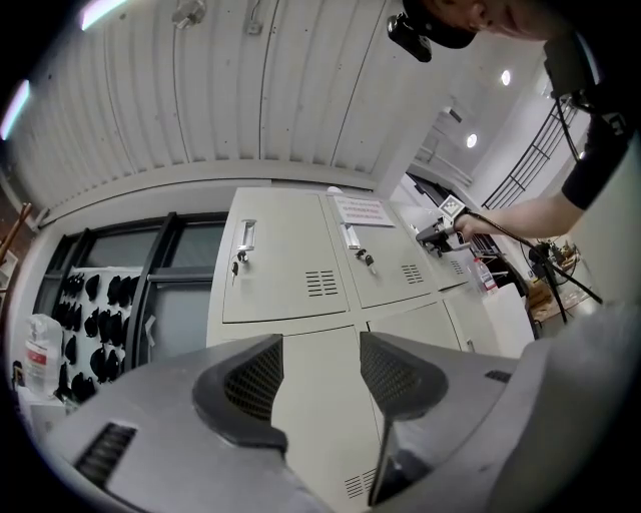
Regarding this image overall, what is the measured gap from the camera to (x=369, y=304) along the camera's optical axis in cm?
33.5

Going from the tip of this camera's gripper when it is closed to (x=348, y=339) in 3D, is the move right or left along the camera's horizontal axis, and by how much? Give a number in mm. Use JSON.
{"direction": "right", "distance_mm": 46}

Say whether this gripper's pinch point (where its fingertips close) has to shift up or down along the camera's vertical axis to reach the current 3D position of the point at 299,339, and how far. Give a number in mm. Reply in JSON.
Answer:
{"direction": "down", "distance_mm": 100}

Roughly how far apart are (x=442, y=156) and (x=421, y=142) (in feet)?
14.195

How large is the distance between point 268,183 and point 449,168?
6079 mm

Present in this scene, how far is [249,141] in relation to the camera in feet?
3.615

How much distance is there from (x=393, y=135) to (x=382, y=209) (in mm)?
1238

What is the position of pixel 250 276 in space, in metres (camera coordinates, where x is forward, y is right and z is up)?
(0.310, -0.152, -0.040)

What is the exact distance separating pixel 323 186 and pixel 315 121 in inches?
24.32

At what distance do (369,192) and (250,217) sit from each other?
1.529 metres

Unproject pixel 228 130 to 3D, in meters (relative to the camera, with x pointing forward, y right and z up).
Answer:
(0.962, -0.801, 1.105)

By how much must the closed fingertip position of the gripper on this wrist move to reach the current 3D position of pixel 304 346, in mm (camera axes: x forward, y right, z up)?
(146, -38, -111)

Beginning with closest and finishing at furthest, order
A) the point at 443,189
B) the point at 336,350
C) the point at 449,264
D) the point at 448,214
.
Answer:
the point at 336,350
the point at 448,214
the point at 449,264
the point at 443,189

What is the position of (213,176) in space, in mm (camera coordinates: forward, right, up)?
(1088, -954, 720)

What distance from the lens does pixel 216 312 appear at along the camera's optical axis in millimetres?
251

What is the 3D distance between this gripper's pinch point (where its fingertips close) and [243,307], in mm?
231

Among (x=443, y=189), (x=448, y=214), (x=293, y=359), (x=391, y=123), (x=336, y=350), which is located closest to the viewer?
(x=293, y=359)

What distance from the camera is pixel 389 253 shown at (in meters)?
0.445

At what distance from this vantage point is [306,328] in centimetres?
27.6

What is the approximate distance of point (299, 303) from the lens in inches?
11.91

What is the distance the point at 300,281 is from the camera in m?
0.331

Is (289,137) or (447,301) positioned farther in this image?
(289,137)

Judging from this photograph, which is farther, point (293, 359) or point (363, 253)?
point (363, 253)

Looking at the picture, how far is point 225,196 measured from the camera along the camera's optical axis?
1203mm

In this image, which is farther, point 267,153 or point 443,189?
point 443,189

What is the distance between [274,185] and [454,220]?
53.10 inches

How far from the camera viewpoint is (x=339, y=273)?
1.198 feet
